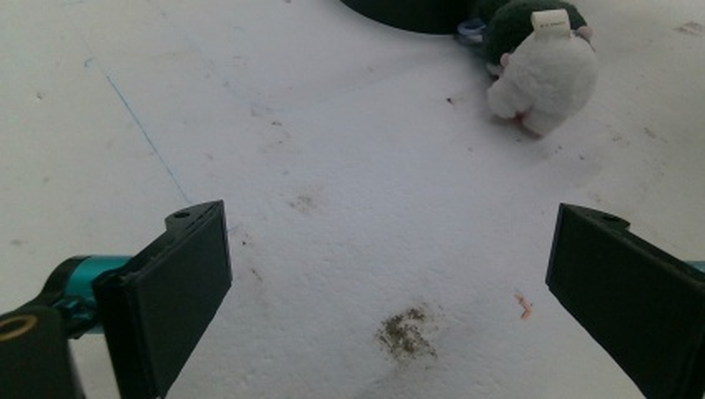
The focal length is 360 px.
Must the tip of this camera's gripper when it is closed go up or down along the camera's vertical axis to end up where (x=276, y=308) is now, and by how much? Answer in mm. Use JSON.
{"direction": "down", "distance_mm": 35}

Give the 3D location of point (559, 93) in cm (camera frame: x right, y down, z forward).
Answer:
(11.4, -5.8, 19.7)

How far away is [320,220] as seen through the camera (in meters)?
0.167

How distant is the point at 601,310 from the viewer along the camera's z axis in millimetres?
81

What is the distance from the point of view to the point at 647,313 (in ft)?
0.227

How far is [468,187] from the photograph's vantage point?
0.638 feet

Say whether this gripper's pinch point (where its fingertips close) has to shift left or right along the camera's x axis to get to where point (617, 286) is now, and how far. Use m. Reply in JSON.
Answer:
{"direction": "right", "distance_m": 0.047}

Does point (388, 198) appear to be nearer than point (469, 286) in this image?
No

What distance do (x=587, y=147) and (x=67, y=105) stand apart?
0.997 ft

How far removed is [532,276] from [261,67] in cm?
19.6

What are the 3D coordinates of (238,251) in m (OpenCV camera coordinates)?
(-0.048, 0.022, 0.152)

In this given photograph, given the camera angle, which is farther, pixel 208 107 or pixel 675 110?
pixel 675 110

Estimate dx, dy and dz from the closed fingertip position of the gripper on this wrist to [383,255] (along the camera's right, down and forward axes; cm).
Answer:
(0.4, 1.7, 4.8)

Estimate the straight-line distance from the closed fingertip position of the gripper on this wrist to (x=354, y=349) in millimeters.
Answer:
55

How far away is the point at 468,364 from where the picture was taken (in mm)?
139

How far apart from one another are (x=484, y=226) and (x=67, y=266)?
164 mm

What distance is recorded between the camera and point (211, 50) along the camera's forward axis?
9.14 inches

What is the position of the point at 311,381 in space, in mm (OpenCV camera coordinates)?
(-14, 64, 127)

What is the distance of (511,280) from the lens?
0.164 metres

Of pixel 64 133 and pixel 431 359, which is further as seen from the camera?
pixel 64 133

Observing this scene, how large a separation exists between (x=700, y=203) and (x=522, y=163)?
11.1 centimetres

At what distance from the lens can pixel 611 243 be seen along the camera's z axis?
79 millimetres

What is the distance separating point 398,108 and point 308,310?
0.450ft

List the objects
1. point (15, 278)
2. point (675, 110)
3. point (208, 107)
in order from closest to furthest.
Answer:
point (15, 278), point (208, 107), point (675, 110)

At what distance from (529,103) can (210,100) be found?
0.183m

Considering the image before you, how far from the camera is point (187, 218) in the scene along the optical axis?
0.085 m

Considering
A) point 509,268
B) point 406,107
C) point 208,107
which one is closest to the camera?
point 509,268
